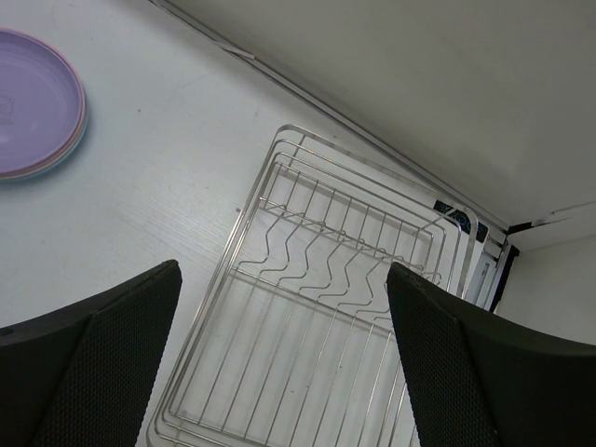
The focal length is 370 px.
20cm forward along the gripper axis — would that still leave it short of the dish rack at (289,362)?
Answer:
No.
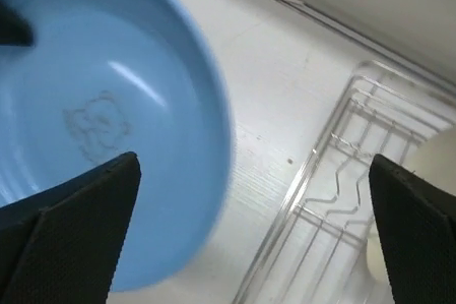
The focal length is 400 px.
15cm forward along the gripper axis — would that still leave it short of the blue plate at (118,76)?
Answer:
No.
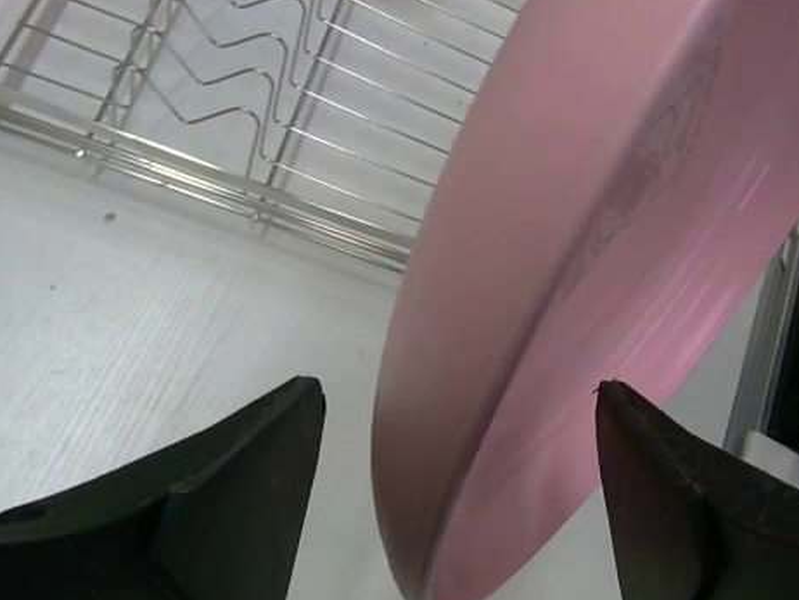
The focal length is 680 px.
20cm forward along the gripper axis — would that still leave it short of the dish rack at (144,40)?
Answer:
Yes.
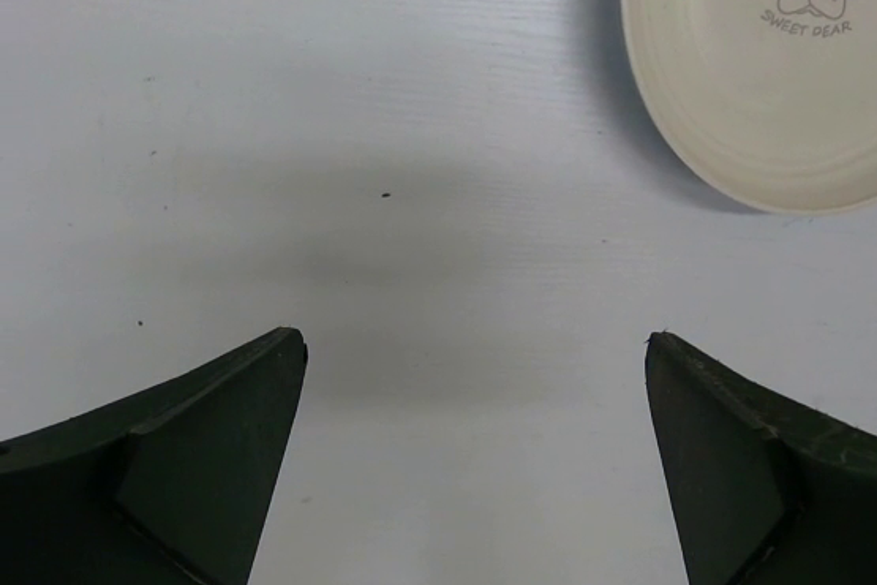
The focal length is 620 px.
30cm forward along the gripper axis — would that still leave it short of the plate at (819,33)?
Answer:
No.
